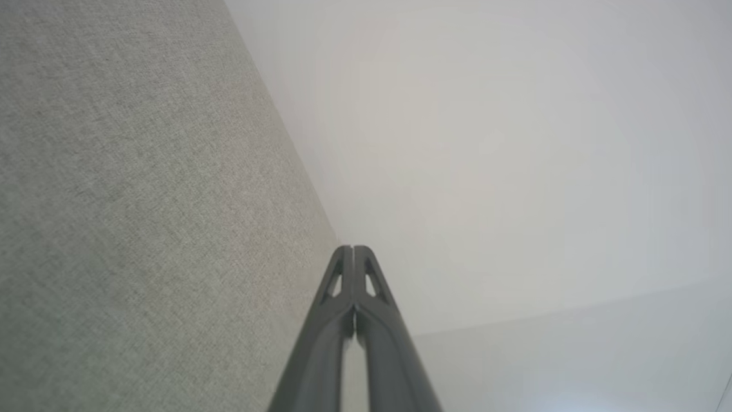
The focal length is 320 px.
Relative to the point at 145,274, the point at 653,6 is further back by 294 mm.
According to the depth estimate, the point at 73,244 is 130 mm from the camera.
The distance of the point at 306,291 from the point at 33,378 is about 214 mm.
